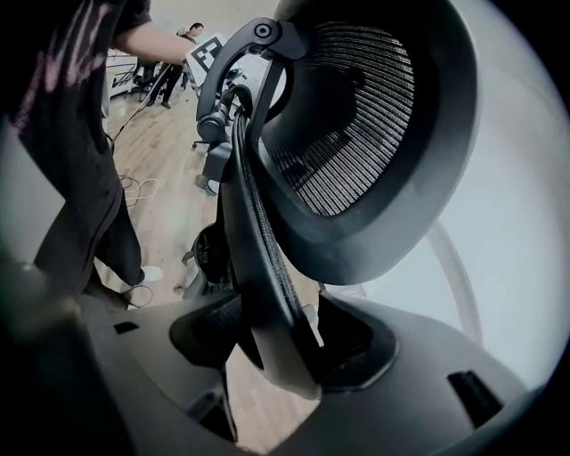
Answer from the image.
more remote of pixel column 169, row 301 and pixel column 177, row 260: Pixel column 177, row 260
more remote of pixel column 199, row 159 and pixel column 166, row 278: Pixel column 199, row 159
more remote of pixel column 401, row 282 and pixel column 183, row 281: Pixel column 401, row 282
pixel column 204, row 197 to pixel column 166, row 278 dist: 0.88 m
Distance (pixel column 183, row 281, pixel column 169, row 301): 0.16 m
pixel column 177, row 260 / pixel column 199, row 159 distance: 1.39 m
